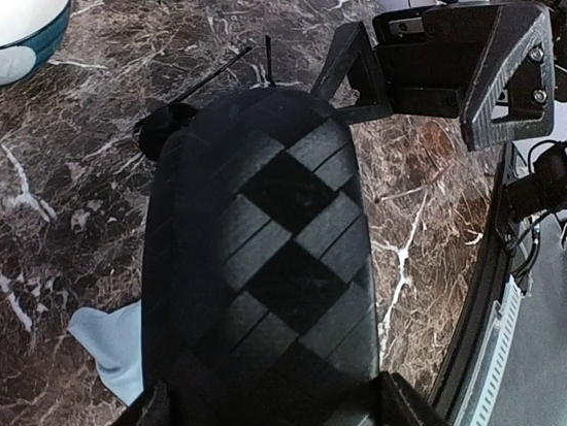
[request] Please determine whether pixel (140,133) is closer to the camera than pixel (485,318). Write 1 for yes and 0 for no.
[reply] 1
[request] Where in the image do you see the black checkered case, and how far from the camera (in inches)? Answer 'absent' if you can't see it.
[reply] (262,257), 3.3 inches
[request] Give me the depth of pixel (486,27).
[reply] 5.6 inches
